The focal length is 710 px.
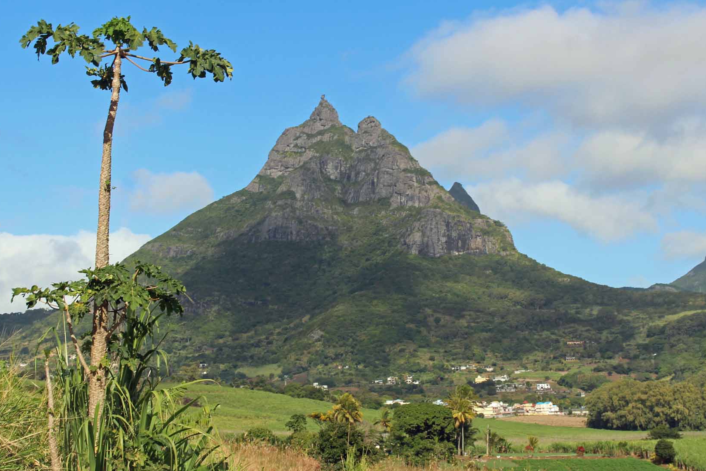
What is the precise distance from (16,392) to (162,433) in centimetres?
188

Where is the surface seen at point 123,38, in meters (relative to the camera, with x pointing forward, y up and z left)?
(6.07, 1.63, 1.91)

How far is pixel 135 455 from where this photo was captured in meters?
5.42

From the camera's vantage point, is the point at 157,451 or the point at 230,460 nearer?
the point at 157,451

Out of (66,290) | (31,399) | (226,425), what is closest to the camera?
(66,290)

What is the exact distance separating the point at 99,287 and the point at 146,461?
55.1 inches

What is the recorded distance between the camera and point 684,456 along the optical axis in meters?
67.1

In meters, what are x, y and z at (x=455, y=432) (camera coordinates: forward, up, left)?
(74.61, -20.95, -10.87)

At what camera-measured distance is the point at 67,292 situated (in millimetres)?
5408

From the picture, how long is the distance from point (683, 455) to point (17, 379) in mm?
72706

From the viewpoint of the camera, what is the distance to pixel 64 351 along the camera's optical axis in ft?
19.0

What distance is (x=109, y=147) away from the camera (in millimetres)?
5824

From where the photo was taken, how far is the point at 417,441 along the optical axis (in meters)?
67.0

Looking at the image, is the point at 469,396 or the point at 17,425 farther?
the point at 469,396

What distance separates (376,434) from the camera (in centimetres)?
5963

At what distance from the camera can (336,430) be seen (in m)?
37.3

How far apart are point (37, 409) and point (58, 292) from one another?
159 centimetres

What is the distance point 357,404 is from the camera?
68183 millimetres

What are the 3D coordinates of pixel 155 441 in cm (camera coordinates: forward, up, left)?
(573, -166, 159)

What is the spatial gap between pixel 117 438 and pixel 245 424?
194 ft

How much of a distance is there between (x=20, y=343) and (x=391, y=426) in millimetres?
64939

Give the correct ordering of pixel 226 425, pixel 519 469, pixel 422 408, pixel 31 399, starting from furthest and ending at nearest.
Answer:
pixel 422 408 > pixel 226 425 > pixel 519 469 > pixel 31 399

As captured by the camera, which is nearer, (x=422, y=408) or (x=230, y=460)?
(x=230, y=460)
